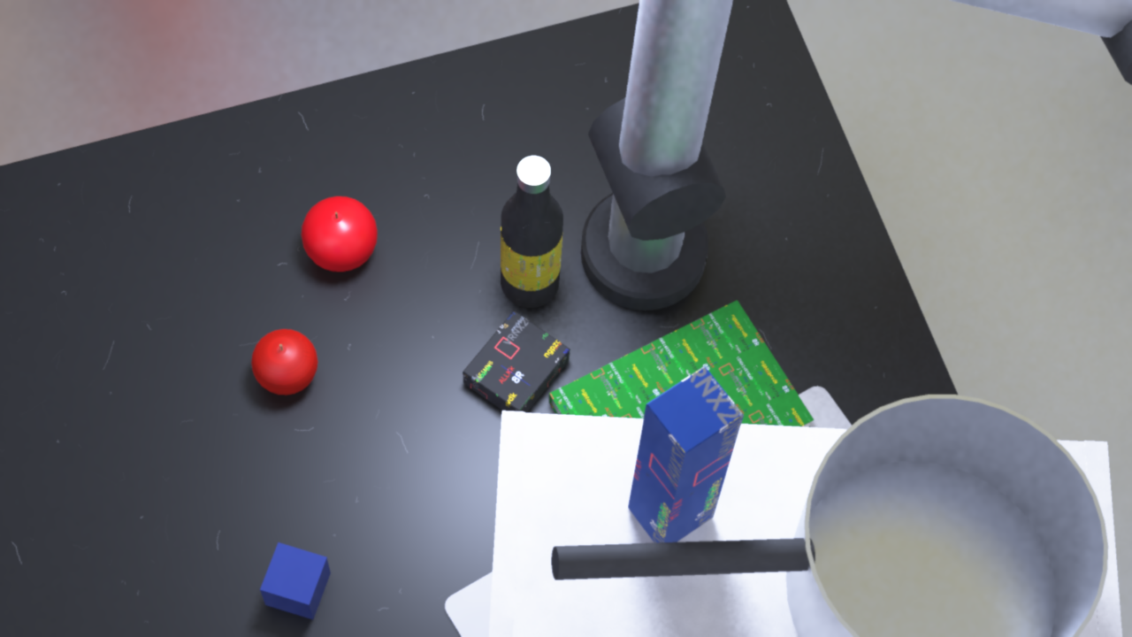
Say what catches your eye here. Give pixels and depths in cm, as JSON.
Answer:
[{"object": "pot", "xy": [916, 532], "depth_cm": 143.0}]

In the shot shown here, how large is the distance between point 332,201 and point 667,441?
816mm

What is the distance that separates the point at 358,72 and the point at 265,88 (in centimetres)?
14.1

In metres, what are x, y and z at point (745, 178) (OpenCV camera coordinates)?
(0.188, -0.147, 2.098)

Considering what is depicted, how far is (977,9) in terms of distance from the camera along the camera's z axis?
3.102 m

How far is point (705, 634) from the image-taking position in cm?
139.8

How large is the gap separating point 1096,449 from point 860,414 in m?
0.533

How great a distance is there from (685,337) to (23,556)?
673mm

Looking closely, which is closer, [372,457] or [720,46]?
[720,46]

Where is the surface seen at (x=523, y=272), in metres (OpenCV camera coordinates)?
(-0.041, -0.045, 1.954)

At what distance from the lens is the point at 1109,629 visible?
1408 mm

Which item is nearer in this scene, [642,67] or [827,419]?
[642,67]

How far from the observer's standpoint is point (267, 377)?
1.936 metres

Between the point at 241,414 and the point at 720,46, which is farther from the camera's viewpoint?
the point at 241,414

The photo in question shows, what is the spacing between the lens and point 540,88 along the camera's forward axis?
2136 mm

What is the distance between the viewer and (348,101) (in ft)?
6.963

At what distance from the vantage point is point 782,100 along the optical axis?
7.020 ft

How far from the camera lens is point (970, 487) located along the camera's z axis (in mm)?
1446
